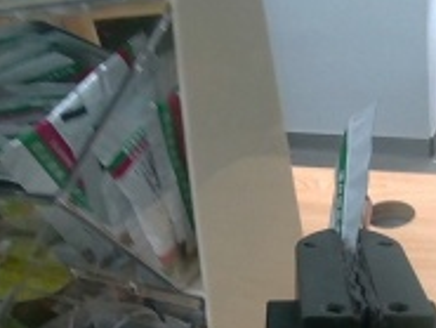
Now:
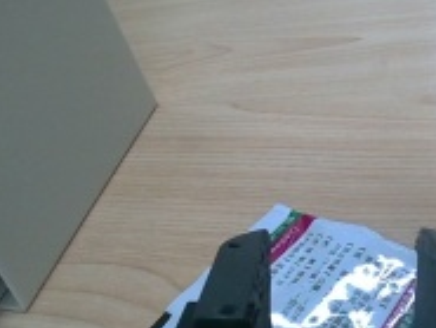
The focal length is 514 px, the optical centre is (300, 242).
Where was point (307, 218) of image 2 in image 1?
out of view
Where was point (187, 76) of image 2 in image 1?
hidden
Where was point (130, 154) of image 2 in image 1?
out of view
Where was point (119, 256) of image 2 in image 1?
out of view
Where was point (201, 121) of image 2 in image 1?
out of view
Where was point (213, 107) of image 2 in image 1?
out of view
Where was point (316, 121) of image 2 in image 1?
out of view
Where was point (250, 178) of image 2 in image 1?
out of view
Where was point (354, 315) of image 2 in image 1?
out of view
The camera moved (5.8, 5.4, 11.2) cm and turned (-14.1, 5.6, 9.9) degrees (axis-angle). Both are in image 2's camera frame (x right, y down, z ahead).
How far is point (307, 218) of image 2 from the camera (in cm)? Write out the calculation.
Match in image 1: out of view, so can't triangulate
Estimated depth ≈ 18.9 cm
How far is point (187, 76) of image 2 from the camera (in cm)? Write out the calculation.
Match in image 1: hidden, so can't triangulate
Estimated depth ≈ 27.9 cm
